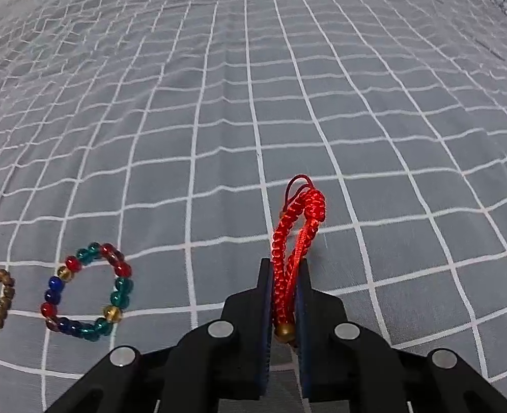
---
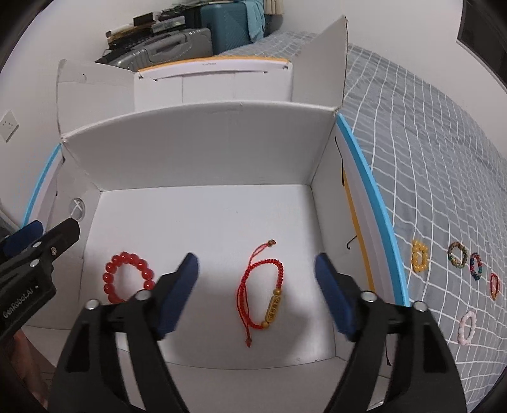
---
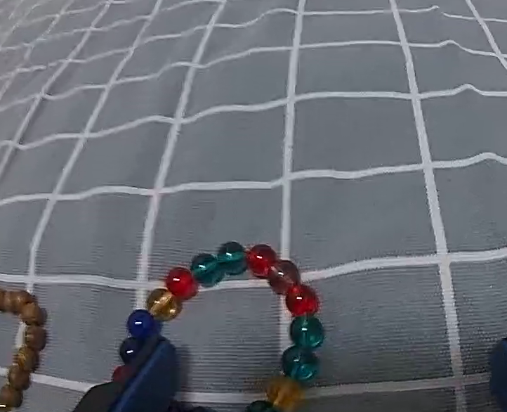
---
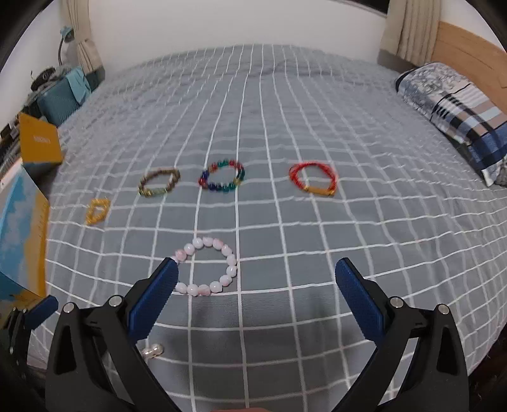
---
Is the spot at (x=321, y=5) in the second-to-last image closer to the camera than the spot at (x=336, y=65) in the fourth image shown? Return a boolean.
True
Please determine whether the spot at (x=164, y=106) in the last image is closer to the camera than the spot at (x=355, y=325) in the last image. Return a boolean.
False
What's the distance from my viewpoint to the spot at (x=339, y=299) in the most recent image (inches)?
6.7
